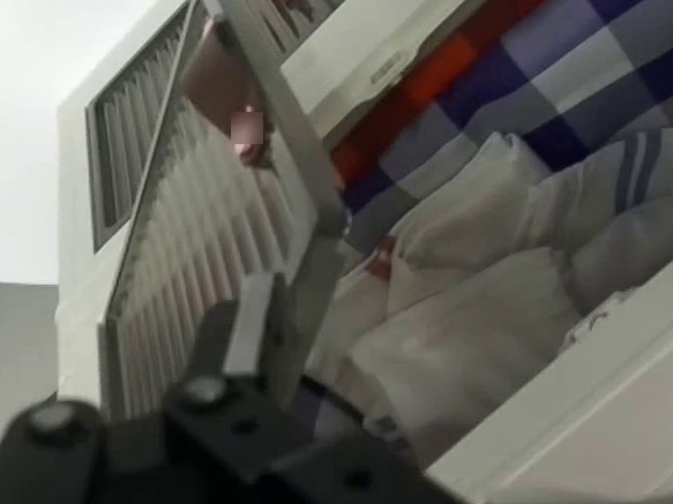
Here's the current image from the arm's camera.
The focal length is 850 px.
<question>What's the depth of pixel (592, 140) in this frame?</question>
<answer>46.4 centimeters</answer>
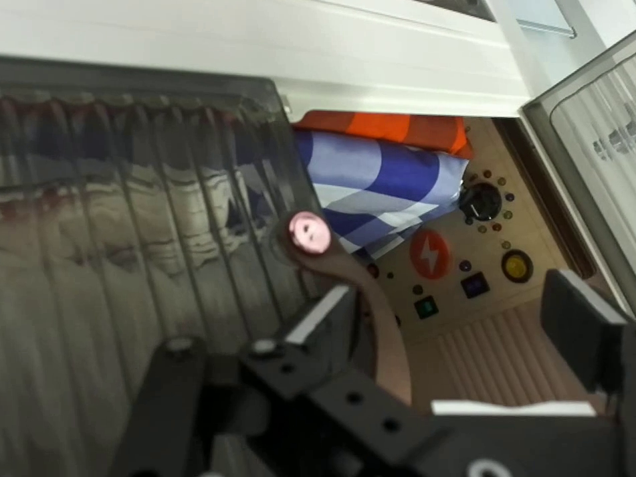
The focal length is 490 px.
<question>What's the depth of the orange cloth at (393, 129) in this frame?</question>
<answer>27.9 centimeters</answer>
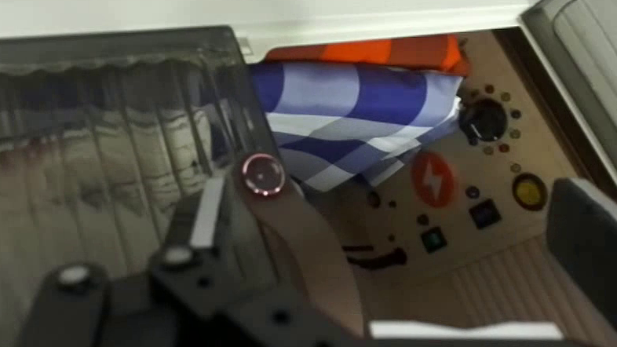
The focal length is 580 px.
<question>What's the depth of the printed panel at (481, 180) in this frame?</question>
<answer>38.0 centimeters</answer>
